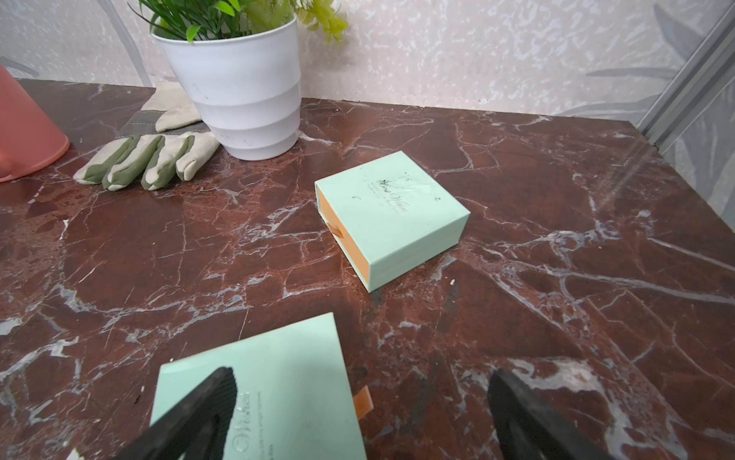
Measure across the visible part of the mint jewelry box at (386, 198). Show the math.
Actual size: about 9.6 cm
Endpoints: (366, 163), (422, 262)
Apparent size = sqrt((422 - 366)^2 + (262 - 163)^2) = 114 px
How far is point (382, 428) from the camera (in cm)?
14.4
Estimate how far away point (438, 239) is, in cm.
19.8
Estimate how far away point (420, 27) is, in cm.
34.4
